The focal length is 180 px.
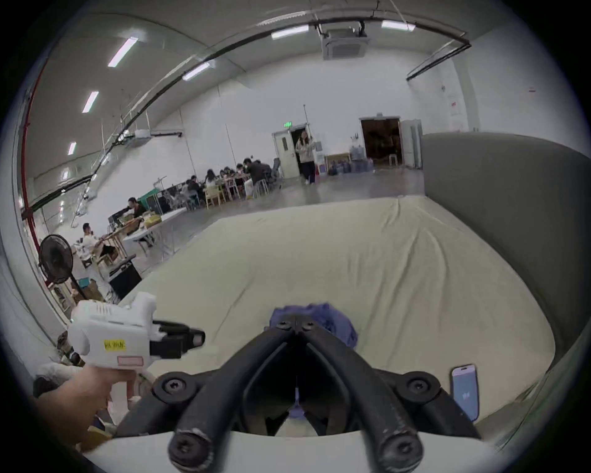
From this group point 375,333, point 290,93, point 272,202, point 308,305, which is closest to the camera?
point 375,333

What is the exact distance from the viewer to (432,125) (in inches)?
185.22

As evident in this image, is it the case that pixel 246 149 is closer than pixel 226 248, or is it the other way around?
pixel 226 248

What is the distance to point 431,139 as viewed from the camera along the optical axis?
858 millimetres

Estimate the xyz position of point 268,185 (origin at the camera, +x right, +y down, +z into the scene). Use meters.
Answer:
(-0.876, -1.681, 5.632)

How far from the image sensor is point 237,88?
5422 millimetres

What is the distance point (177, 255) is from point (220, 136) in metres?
7.547

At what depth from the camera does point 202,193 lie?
5.574 meters

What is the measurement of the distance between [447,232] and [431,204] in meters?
0.453

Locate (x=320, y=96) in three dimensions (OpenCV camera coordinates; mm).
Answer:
(943, -5290, 5287)

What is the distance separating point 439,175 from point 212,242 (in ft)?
5.445

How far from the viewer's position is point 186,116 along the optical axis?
6.210m

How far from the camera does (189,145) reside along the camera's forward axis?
6.915 m

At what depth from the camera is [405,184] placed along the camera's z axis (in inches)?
143.61

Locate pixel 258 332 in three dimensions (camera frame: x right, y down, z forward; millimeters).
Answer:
(-109, 281, 459)

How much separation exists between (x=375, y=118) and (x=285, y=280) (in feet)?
23.781

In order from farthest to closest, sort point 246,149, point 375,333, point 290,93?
point 246,149 > point 290,93 > point 375,333

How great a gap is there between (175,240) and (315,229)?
353.0 cm

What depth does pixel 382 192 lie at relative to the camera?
3.315 m

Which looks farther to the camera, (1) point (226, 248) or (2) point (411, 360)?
(1) point (226, 248)

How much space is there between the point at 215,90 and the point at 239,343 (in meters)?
9.089

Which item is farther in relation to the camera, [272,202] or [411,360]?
[272,202]

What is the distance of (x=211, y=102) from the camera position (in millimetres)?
5801
